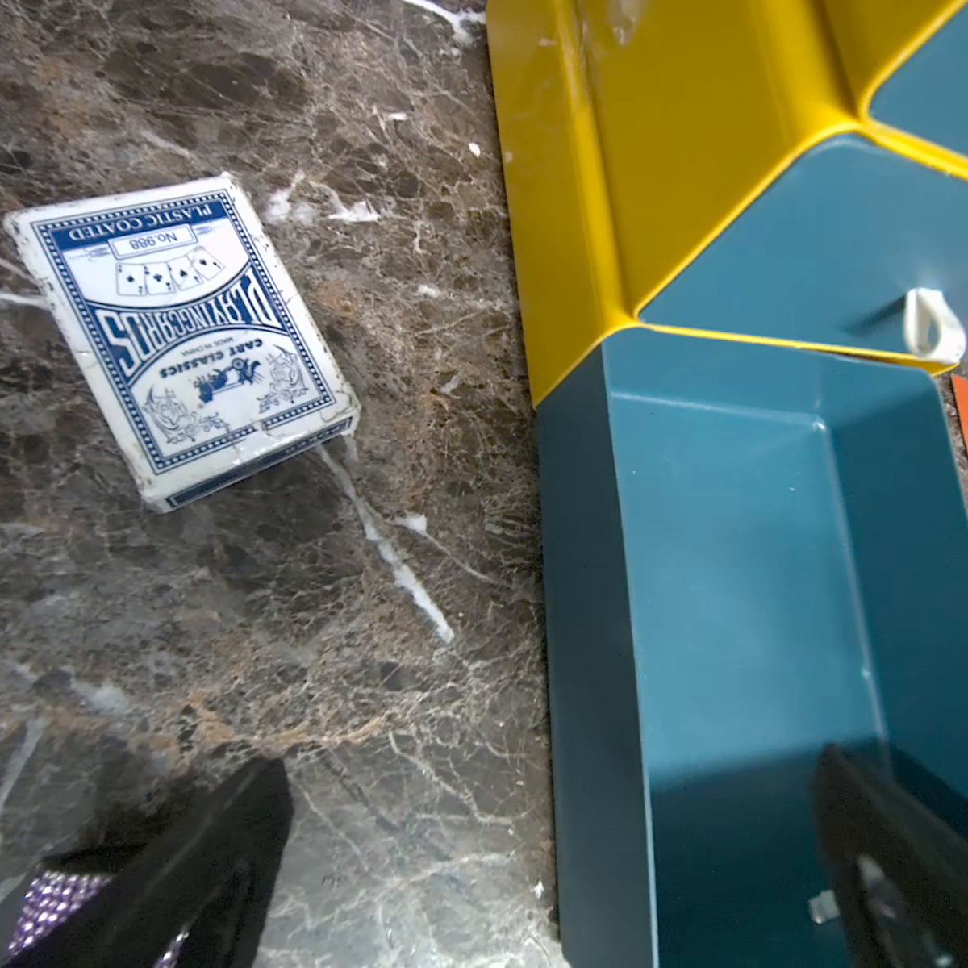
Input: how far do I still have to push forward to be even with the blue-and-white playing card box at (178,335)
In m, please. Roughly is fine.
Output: Around 0.11m
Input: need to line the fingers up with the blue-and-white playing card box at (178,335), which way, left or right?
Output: Left
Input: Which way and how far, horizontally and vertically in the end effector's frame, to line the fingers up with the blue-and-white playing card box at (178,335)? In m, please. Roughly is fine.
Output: 0.11m to the left; 0.05m up
